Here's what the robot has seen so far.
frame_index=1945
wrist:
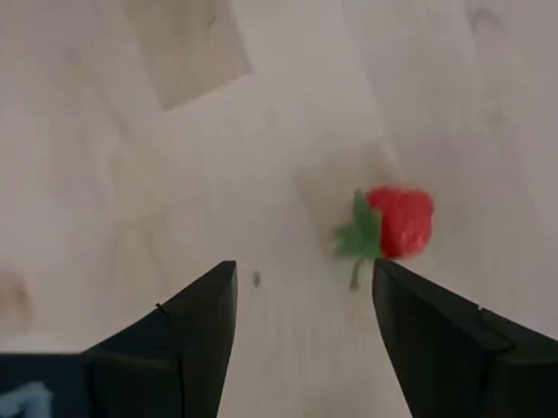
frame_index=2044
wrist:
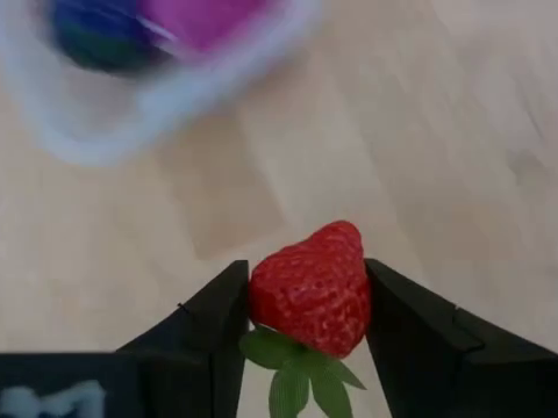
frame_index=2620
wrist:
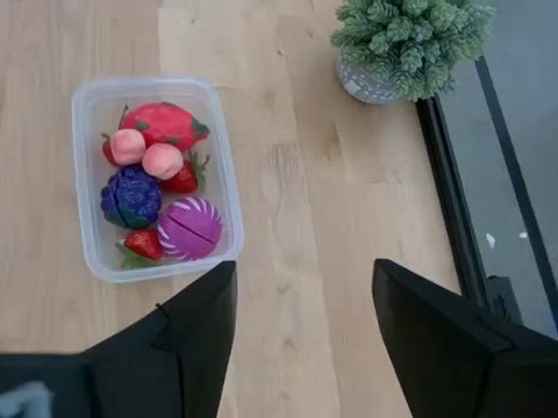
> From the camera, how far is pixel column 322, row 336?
Roughly 35.3 cm from the viewpoint.
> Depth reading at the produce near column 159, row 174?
Somewhere near 30.7 cm.
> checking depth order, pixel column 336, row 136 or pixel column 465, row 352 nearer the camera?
Pixel column 465, row 352 is in front.
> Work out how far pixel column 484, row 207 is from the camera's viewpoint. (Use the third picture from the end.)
Pixel column 484, row 207 sits about 16.9 cm away.
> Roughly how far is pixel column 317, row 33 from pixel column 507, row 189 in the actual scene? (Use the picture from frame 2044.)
Roughly 10.2 cm.
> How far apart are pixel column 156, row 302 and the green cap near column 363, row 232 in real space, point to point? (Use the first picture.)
Straight line: 10.9 cm.
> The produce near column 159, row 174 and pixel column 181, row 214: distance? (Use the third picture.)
It comes to 3.8 cm.
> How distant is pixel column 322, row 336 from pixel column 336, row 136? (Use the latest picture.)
roughly 21.2 cm
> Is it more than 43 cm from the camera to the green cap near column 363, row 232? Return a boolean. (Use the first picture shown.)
False
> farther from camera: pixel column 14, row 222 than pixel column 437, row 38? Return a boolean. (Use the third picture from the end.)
True
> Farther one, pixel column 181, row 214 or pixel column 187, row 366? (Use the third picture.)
Looks like pixel column 181, row 214.
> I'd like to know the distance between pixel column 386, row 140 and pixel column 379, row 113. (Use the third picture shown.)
3.5 cm
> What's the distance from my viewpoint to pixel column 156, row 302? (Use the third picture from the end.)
It's roughly 19.0 cm from the lens.
